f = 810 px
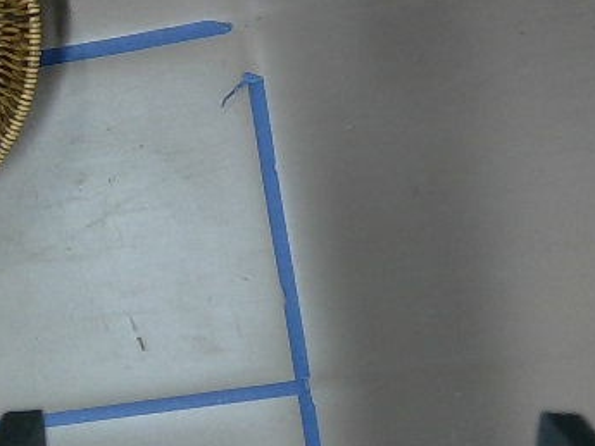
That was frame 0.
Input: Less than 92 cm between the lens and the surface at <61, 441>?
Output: Yes.
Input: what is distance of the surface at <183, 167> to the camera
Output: 50.0 cm.
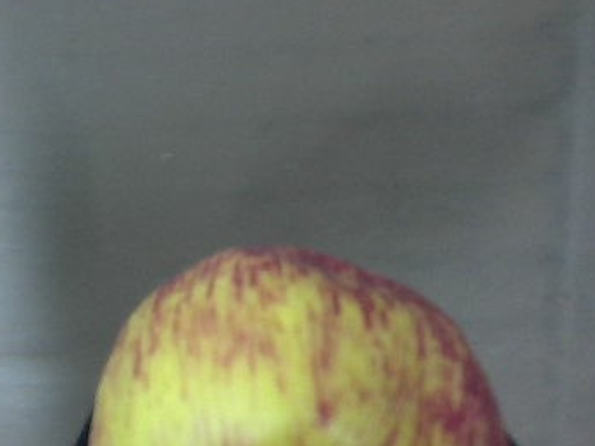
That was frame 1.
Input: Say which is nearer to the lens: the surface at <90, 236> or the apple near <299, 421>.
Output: The apple near <299, 421>.
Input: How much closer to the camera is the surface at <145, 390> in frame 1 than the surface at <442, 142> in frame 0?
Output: 38.7 cm.
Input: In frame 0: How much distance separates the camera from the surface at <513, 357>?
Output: 53.5 cm.
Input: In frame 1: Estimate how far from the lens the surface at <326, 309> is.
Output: 11.6 cm.
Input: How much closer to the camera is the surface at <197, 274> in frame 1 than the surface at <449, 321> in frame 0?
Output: 40.1 cm.
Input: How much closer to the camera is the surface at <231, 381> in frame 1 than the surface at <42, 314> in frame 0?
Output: 41.2 cm.
